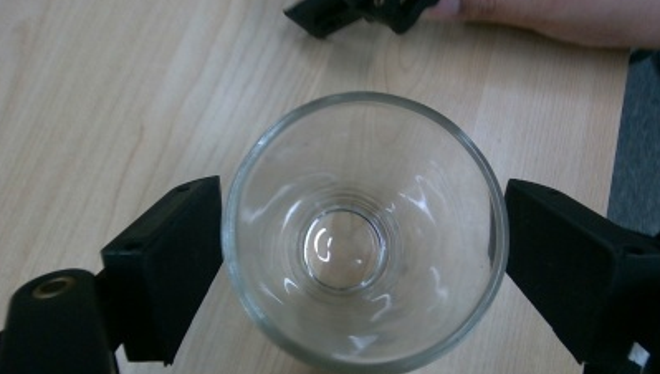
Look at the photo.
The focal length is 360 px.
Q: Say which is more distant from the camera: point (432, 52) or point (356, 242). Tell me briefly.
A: That would be point (432, 52).
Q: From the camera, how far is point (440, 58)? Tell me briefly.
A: 21.0 cm from the camera.
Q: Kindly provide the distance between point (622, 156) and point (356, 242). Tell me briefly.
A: It's about 89.9 cm.
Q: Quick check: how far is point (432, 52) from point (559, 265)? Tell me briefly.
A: The distance is about 16.3 cm.
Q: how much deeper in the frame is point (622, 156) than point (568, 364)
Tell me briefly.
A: 62.5 cm.
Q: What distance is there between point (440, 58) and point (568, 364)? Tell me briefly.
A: Best guess: 17.4 cm.
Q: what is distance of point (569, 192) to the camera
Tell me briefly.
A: It's roughly 19.4 cm from the lens.
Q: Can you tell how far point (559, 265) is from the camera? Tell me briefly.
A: 8.0 cm or so.
